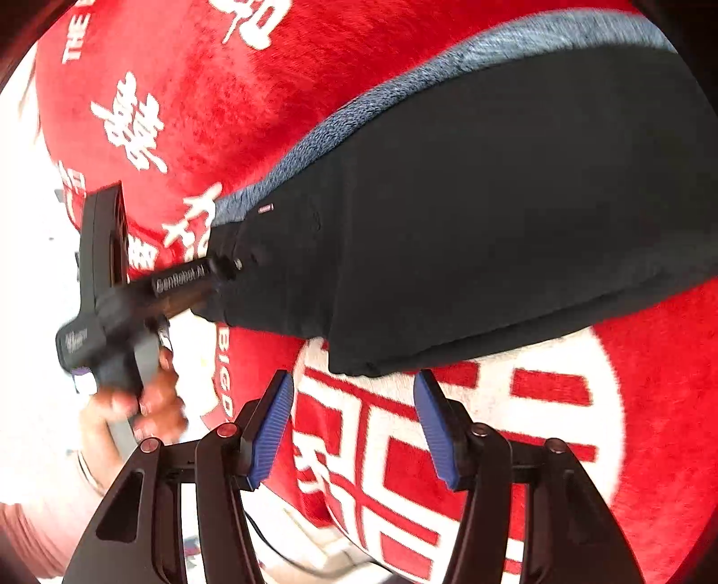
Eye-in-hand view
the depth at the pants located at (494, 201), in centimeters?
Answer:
Roughly 11.7 cm
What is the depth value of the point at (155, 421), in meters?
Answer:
Roughly 0.143 m
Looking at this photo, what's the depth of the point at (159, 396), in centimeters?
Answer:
Roughly 14.8 cm
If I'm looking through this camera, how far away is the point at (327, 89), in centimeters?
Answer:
Roughly 24.5 cm
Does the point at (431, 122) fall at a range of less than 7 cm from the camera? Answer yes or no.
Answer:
No
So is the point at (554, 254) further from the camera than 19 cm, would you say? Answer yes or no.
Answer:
No
